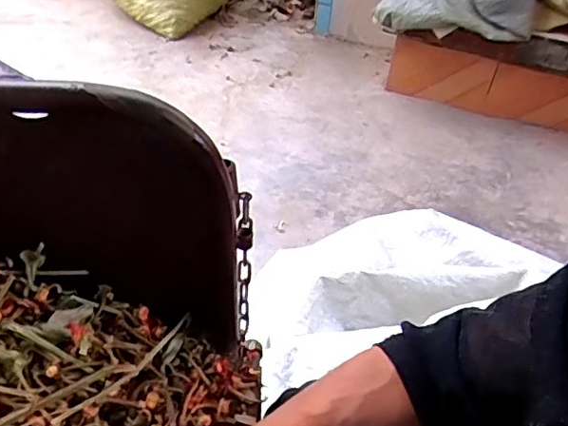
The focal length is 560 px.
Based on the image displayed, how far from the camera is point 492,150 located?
140.7 centimetres

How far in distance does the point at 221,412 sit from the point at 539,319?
0.223m

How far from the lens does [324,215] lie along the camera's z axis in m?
1.267

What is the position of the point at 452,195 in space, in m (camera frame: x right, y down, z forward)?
(0.404, -0.042, 1.348)

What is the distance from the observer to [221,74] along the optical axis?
69.95 inches

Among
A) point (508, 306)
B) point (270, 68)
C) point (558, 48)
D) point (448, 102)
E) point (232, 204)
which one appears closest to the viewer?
point (508, 306)

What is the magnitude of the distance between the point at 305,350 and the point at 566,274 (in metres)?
0.412

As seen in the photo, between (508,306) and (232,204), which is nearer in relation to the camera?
(508,306)

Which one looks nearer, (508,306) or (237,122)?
(508,306)

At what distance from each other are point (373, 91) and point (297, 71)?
0.267 meters

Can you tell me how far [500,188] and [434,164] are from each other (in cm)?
17.3

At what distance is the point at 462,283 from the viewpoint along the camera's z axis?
74.9cm

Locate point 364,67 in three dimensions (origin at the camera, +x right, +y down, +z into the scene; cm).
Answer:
(25.0, -45.4, 174.9)

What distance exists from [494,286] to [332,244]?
0.940 feet

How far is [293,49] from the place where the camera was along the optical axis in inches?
75.87

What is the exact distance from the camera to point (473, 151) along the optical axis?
1.422 metres

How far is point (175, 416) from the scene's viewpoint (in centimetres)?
38.7

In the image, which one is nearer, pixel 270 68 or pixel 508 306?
pixel 508 306

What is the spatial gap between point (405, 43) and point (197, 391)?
4.674 feet

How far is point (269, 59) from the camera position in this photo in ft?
6.161

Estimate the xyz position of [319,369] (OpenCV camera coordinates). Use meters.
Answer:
(0.042, 0.183, 0.658)

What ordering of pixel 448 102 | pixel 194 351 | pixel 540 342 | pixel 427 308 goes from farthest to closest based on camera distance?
pixel 448 102 → pixel 427 308 → pixel 194 351 → pixel 540 342

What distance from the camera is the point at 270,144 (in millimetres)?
1501
